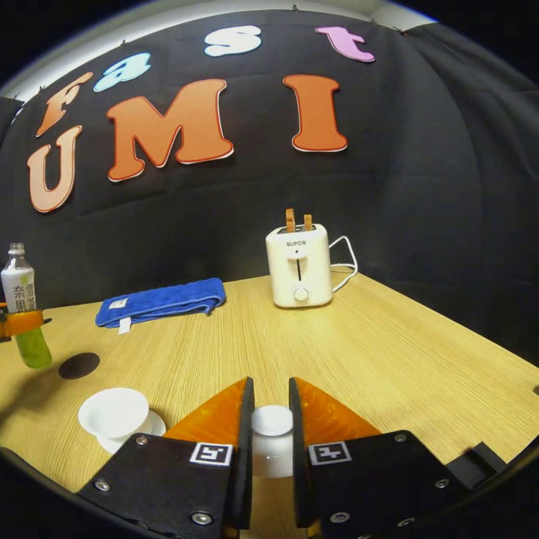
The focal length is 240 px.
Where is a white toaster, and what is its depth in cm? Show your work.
Position in the image: (297, 249)
Edge pixels: (269, 264), (329, 259)
Apparent size = √((329 − 269)² + (264 − 259)²) = 60 px
Actual size ≈ 12.9 cm
Depth = focal length × actual size / apparent size = 240 × 12.9 / 60 = 51.6 cm
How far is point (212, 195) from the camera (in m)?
0.666
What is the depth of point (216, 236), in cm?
71.8
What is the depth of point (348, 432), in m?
0.079
